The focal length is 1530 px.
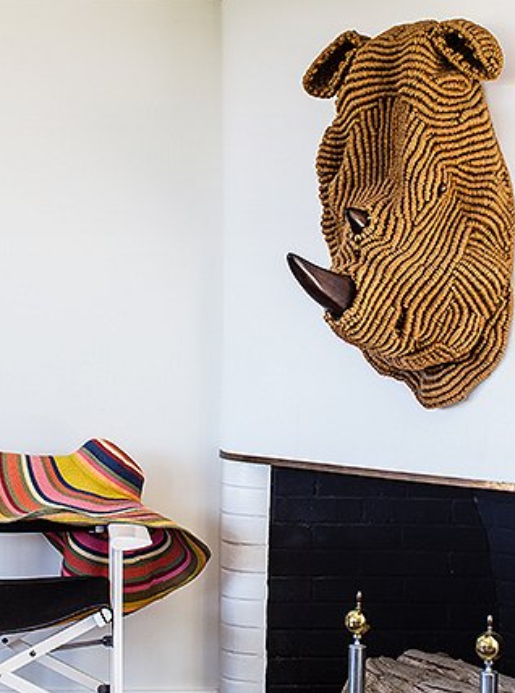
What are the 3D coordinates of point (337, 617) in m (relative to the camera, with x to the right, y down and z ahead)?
(0.21, 0.71, 3.98)

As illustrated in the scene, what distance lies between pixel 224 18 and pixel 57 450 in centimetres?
123

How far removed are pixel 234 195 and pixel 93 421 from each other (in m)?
0.73

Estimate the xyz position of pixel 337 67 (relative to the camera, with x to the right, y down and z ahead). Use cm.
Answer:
(19, -65, 357)

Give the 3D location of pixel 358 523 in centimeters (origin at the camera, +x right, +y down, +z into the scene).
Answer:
(26, 46, 397)

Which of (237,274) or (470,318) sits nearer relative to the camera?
(470,318)

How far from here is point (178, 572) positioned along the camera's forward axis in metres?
3.85

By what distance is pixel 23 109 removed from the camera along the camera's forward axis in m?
4.11

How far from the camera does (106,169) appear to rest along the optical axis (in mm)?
4119

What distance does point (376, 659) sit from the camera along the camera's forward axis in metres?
3.92

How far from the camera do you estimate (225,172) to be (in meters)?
4.02

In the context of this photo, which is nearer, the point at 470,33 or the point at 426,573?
the point at 470,33

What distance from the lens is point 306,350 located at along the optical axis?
12.5ft

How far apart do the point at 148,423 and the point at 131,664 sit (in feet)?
2.17

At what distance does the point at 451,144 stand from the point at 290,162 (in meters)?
0.60

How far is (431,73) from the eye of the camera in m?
3.33

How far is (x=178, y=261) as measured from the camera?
4131 millimetres

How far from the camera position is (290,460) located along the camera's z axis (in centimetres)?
385

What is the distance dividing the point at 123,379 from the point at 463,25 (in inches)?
54.6

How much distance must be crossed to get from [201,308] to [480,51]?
1.18 m
